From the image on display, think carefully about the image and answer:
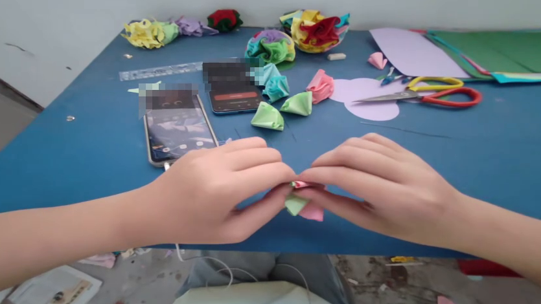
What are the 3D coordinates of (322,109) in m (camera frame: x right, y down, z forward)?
(0.075, -0.082, 0.313)

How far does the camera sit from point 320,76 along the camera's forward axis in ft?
1.007

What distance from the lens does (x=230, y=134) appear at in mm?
262

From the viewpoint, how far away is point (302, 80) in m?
0.365

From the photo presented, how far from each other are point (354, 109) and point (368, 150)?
0.717 feet

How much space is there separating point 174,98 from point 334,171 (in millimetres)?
264

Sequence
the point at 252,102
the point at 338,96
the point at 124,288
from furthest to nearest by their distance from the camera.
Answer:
the point at 124,288, the point at 338,96, the point at 252,102

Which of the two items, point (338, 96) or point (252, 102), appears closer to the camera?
point (252, 102)

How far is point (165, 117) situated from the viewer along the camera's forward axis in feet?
0.854

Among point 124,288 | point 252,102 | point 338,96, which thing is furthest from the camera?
point 124,288

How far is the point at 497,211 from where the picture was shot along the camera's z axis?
0.506ft

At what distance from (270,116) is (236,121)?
2.12 inches

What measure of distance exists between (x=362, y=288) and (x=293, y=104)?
1.099 m

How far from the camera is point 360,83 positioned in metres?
0.365

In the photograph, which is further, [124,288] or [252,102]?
[124,288]

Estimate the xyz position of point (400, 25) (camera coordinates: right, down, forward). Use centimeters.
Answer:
(32.7, -42.5, 57.1)

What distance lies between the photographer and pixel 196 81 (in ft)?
1.104

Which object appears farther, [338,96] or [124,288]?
[124,288]

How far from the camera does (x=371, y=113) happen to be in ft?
1.037

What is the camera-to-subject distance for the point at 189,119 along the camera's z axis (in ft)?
0.855

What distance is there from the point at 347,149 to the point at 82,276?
4.219 ft

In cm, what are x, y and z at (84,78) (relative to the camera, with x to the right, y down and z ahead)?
(-31.0, -16.2, 32.6)

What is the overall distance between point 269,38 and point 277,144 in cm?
25.9
